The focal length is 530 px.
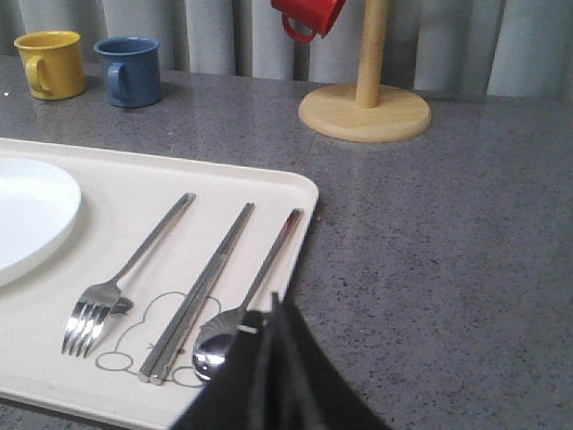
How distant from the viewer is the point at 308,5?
21.60 inches

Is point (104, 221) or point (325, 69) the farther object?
point (325, 69)

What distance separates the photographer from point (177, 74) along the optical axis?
2.408ft

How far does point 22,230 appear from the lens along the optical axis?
0.409m

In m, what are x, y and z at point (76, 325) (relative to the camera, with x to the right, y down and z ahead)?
(-0.130, 0.068, 0.328)

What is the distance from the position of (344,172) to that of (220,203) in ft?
0.414

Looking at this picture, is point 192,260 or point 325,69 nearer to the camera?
point 192,260

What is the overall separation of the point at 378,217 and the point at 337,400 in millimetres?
370

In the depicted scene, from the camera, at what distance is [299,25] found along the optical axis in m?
0.626

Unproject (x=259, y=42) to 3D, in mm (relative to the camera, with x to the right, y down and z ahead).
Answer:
(-37, -234, 721)

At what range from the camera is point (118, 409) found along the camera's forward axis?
28.3 cm

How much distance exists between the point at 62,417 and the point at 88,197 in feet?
0.723

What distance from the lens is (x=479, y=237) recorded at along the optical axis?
1.381 ft

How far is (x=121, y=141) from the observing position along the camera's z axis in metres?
0.553

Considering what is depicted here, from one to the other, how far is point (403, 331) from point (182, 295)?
0.475 ft

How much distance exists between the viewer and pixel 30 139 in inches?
21.83

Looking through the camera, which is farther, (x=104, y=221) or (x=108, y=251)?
(x=104, y=221)
